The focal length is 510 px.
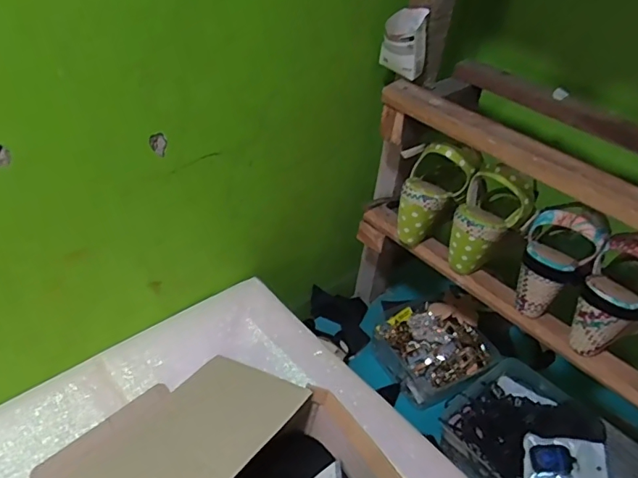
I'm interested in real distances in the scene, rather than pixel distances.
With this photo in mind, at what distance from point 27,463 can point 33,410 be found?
0.065 metres

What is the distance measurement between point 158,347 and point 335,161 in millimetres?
376

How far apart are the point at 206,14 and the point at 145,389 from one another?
0.437 meters

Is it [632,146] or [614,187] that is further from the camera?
[632,146]

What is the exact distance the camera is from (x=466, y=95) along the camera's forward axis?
78.5 centimetres

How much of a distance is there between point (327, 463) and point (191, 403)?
0.166 metres

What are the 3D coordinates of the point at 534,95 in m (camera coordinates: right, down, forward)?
(0.287, -0.191, 0.681)

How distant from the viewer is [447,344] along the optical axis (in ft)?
2.648

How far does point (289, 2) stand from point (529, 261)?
40.6 centimetres

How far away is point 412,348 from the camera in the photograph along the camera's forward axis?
79.8cm

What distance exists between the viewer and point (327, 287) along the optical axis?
0.945 m

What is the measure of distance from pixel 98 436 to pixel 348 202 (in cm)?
50.9

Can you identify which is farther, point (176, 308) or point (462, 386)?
point (462, 386)

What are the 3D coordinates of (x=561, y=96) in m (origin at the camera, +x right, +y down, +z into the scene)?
(0.319, -0.187, 0.673)

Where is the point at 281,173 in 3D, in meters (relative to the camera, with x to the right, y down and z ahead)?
(-0.053, -0.093, 0.725)

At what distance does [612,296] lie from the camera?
1.718 ft

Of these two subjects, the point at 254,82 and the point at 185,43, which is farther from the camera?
the point at 254,82

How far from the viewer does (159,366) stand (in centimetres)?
65.1

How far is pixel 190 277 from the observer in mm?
702

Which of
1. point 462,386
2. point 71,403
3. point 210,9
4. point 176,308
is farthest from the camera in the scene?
point 462,386

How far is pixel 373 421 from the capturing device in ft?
1.990

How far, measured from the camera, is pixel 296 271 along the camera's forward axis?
2.890 feet

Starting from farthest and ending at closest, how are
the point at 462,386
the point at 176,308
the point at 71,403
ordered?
the point at 462,386
the point at 176,308
the point at 71,403
